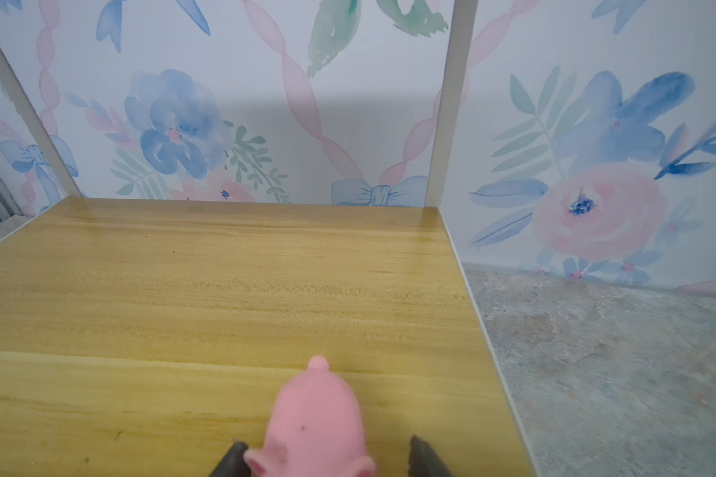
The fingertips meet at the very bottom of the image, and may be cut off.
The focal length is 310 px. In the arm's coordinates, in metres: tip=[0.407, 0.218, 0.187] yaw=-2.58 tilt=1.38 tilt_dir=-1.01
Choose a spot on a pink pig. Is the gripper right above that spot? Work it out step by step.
Pink pig: at (315, 456)
Spot straight below the gripper: (325, 458)
Offset right in the picture ≈ -0.002 m
Offset up in the picture ≈ -0.006 m
Picture right, in the arm's axes = (cos(yaw), sin(yaw)) = (cos(-2.58), sin(-2.58)) = (-0.846, -0.533)
Picture up, in the arm's axes = (-sin(yaw), cos(yaw)) = (0.533, -0.846)
Move = offset right × picture right + offset up × picture up = -0.002 × (-0.846, -0.533) + (-0.006) × (0.533, -0.846) = (-0.002, 0.006) m
Target = tip + move = (0.407, 0.218) + (-0.002, 0.006) = (0.405, 0.224) m
Distance to move = √((-0.002)² + 0.006²) = 0.006 m
Lined up (within 0.02 m)? 0.006 < 0.02, so yes
